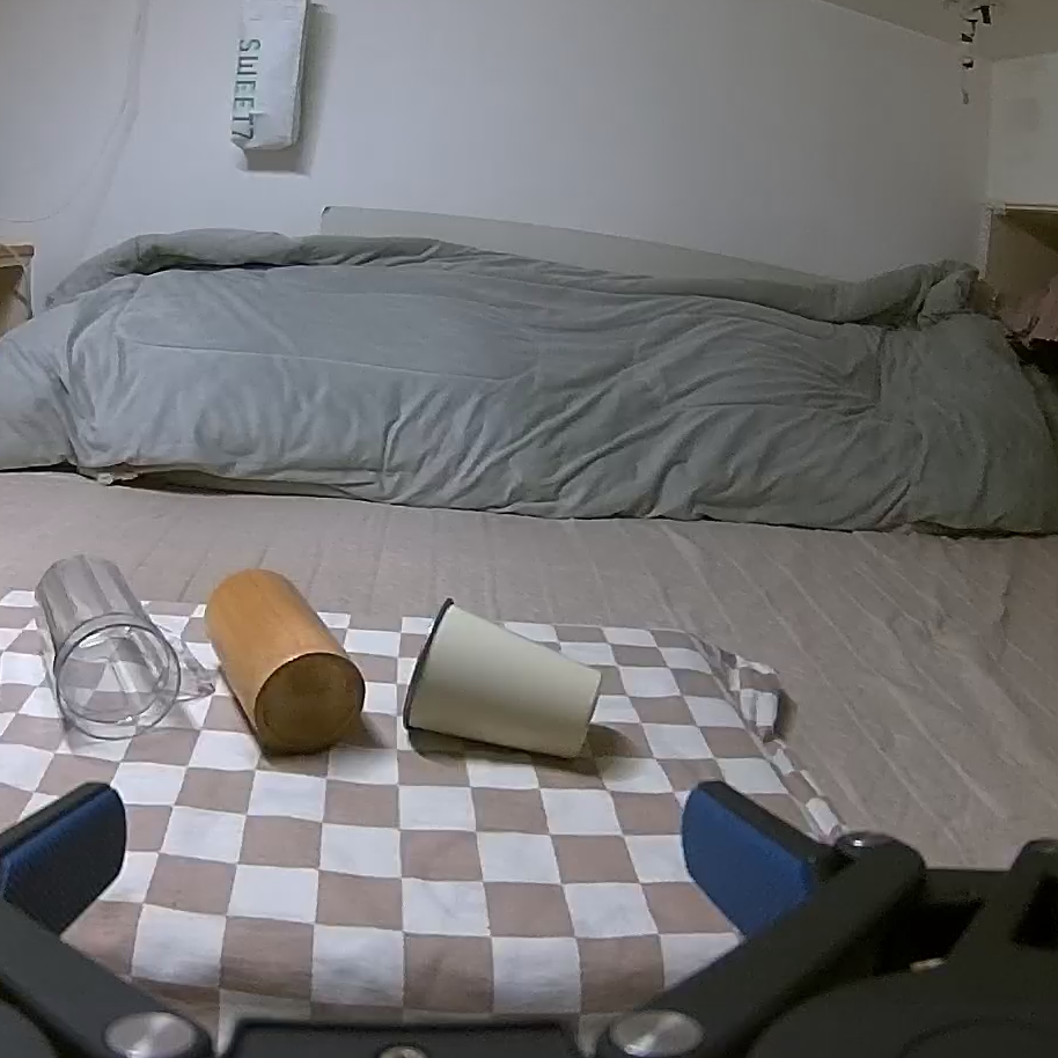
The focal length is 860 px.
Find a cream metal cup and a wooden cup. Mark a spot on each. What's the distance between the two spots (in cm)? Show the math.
Cream metal cup: at (500, 673), depth ~ 48.8 cm
Wooden cup: at (284, 661), depth ~ 46.9 cm
Gap in the image plane ~ 12.1 cm
Depth gap = 48.8 - 46.9 = 1.9 cm
Straight-line distance = sqrt(gap in the image plane**2 + depth gap**2) = sqrt(12.1**2 + 1.9**2) = 12.2 cm
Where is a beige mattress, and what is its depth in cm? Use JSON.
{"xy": [915, 653], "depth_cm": 84.0}
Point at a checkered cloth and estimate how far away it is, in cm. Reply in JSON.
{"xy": [394, 873], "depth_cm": 40.1}
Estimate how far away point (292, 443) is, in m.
1.18
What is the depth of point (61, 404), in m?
1.14
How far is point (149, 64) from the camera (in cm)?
133.8
